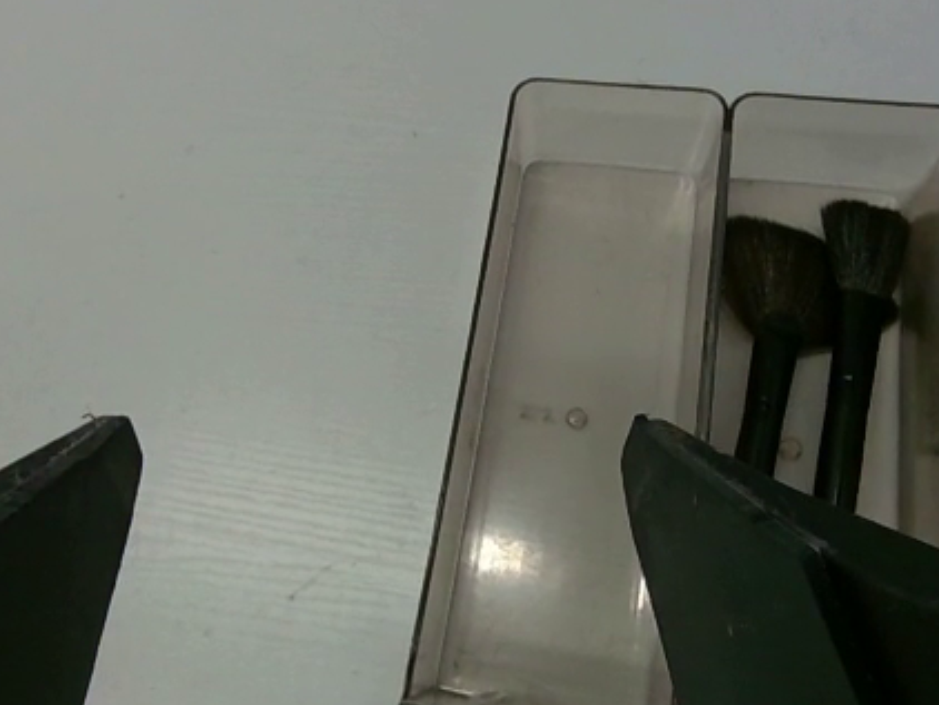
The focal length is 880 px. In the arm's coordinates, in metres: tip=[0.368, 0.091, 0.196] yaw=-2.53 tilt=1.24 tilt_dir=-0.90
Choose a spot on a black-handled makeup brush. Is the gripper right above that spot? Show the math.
Black-handled makeup brush: pixel (864, 236)
Where the gripper would land: (466, 557)
Error right in the image ≈ 0.156 m
Error up in the image ≈ 0.112 m
Image right, in the arm's axes = (cos(yaw), sin(yaw)) = (cos(-2.53), sin(-2.53)) = (-0.819, -0.574)
Image up, in the arm's axes = (-sin(yaw), cos(yaw)) = (0.574, -0.819)
Move = error right × image right + error up × image up = 0.156 × (-0.819, -0.574) + 0.112 × (0.574, -0.819) = (-0.063, -0.181) m
Target = tip + move = (0.368, 0.091) + (-0.063, -0.181) = (0.305, -0.090) m
Length of the move = √((-0.063)² + (-0.181)²) = 0.192 m
Lined up (within 0.02 m)? 0.192 ≥ 0.02, so no
